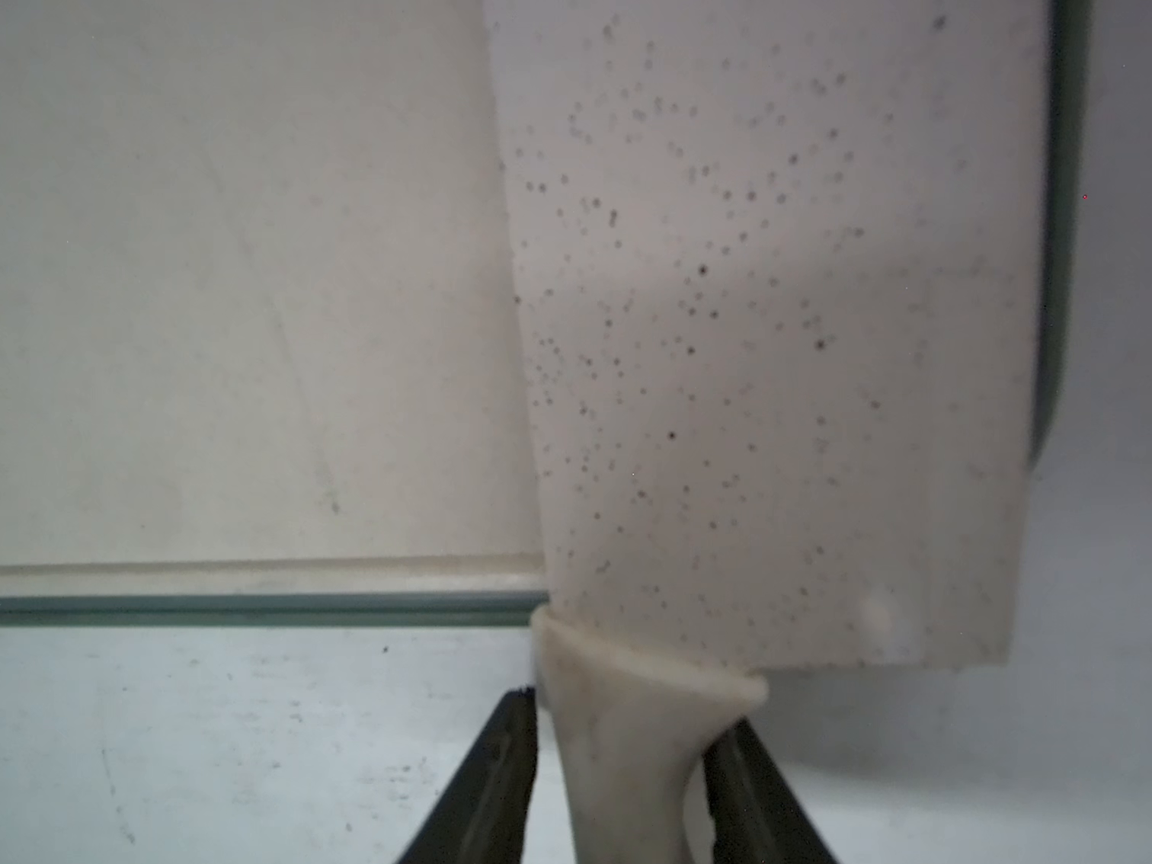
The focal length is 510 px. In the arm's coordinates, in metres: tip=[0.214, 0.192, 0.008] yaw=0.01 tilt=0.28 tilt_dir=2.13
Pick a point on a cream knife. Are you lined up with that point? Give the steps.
Cream knife: at (768, 328)
Going straight down, the gripper lands at: (605, 721)
Offset right in the picture ≈ 0.023 m
Offset up in the picture ≈ 0.067 m
Picture right, in the arm's axes = (cos(yaw), sin(yaw)) = (cos(0.01), sin(0.01)) = (1.000, 0.010)
Picture up, in the arm's axes = (-sin(yaw), cos(yaw)) = (-0.010, 1.000)
Move = offset right · picture right + offset up · picture up = 0.023 · (1.000, 0.010) + 0.067 · (-0.010, 1.000) = (0.022, 0.067) m
Target = tip + move = (0.214, 0.192) + (0.022, 0.067) = (0.236, 0.259) m
Length of the move = √(0.022² + 0.067²) = 0.071 m
Lined up (within 0.02 m)? 0.071 ≥ 0.02, so no
